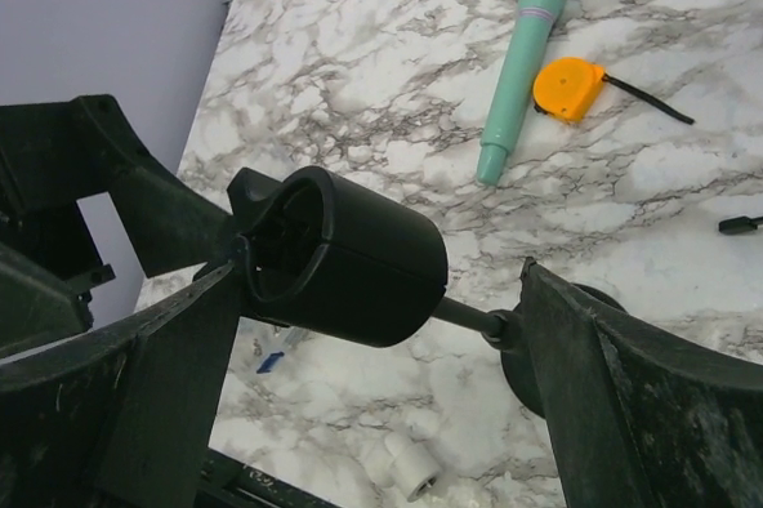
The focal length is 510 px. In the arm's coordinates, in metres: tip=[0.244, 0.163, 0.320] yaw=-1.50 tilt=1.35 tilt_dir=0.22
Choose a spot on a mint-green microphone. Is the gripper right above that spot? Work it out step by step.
Mint-green microphone: pixel (541, 1)
Spot straight below the gripper: (379, 278)
Gap right in the picture ~ 0.007 m
Gap up in the picture ~ 0.338 m
Picture right, in the arm's axes = (cos(yaw), sin(yaw)) = (cos(-1.50), sin(-1.50)) = (0.071, -0.997)
Picture up, in the arm's axes = (-sin(yaw), cos(yaw)) = (0.997, 0.071)
Move = gap right * picture right + gap up * picture up = 0.007 * (0.071, -0.997) + 0.338 * (0.997, 0.071) = (0.337, 0.017) m
New position = tip + move = (0.244, 0.163) + (0.337, 0.017) = (0.581, 0.180) m
Distance to move = sqrt(0.337**2 + 0.017**2) = 0.337 m
Lined up (within 0.02 m)? 0.337 >= 0.02, so no
